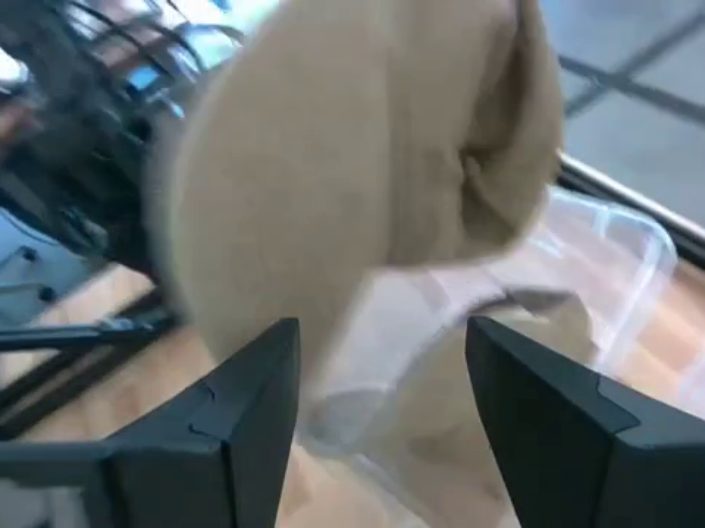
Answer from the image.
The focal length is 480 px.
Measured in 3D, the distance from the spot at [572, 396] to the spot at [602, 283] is 44.0 cm.
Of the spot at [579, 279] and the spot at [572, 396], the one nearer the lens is the spot at [572, 396].
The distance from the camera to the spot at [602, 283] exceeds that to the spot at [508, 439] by 37.1 cm.
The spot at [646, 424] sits 6.0 cm from the camera.
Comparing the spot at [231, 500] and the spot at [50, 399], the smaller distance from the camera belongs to the spot at [231, 500].
